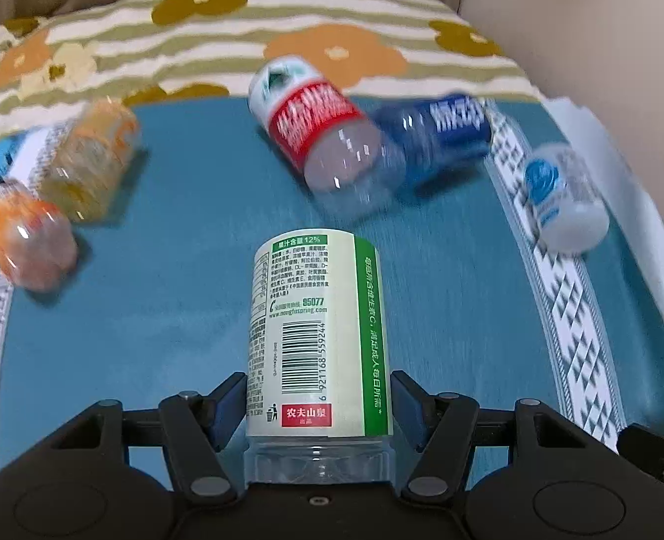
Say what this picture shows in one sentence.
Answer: A black two-fingered gripper is at a labelled plastic bottle, with more bottles scattered on a blue cloth behind it.
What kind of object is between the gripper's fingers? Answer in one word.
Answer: Bottle
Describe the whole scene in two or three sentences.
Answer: A black gripper at the bottom of the view has its fingers on either side of a clear bottle with a white and green label. Several other plastic bottles lie around it on a blue cloth with patterned white strips. Behind them is a striped fabric with orange and mustard flowers, next to a plain pale surface.
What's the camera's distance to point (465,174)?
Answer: 290 millimeters
